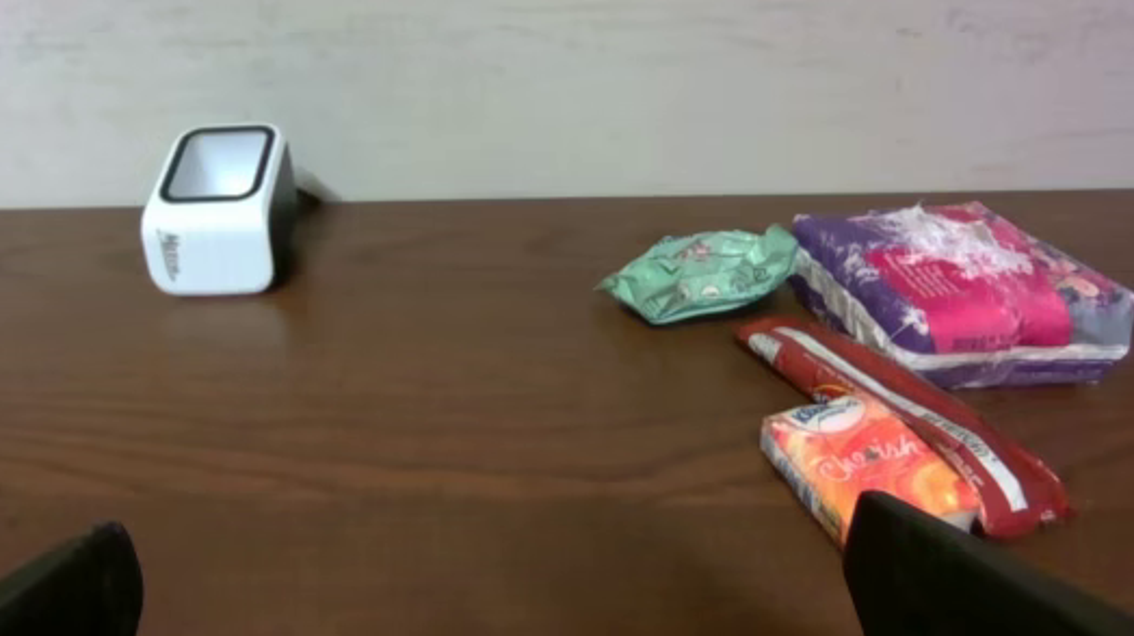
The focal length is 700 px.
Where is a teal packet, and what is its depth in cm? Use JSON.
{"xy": [704, 273], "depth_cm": 42.2}
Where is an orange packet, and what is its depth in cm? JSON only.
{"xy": [842, 448], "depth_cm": 29.8}
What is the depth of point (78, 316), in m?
0.48
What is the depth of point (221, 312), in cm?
47.6
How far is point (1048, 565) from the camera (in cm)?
27.8
